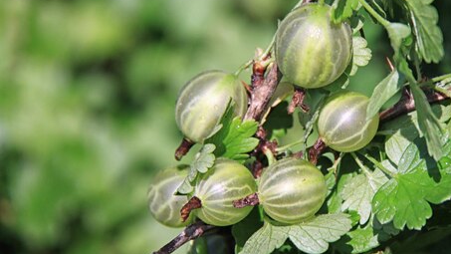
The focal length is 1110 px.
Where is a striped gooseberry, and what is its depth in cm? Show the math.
Position in the image: (313, 47)
Edges: (311, 3), (314, 88)
Size in the image = √((314 - 311)² + (88 - 3)²) = 85 px
True size ≈ 2.0 cm
Distance = focal length · true size / size in the image = 1110 · 2.0 / 85 = 26.1 cm
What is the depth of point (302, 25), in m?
0.264
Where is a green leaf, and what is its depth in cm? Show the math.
Position in the image: (297, 234)
Edges: (238, 252), (350, 223)
Size in the image = √((350 - 238)² + (252 - 223)²) = 116 px
True size ≈ 2.8 cm
Distance = focal length · true size / size in the image = 1110 · 2.8 / 116 = 26.8 cm
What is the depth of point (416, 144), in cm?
27.1
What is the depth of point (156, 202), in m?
0.285
